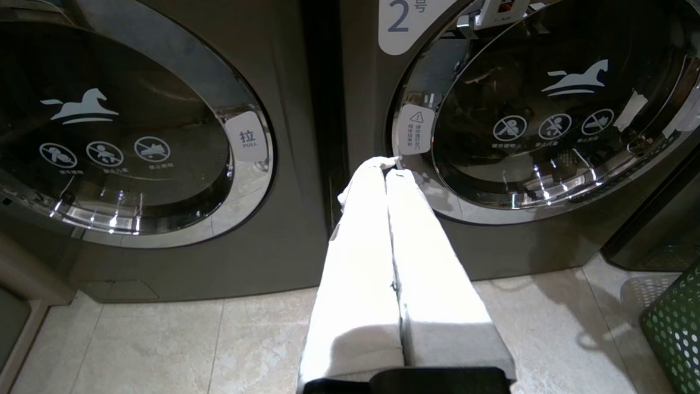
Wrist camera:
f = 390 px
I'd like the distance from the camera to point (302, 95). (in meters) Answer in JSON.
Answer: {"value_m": 0.587}
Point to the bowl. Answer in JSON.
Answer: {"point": null}
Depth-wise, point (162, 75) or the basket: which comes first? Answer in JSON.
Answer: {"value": "point (162, 75)"}
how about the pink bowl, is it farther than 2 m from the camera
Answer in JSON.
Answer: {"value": null}
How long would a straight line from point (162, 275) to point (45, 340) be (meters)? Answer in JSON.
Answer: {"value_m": 0.411}
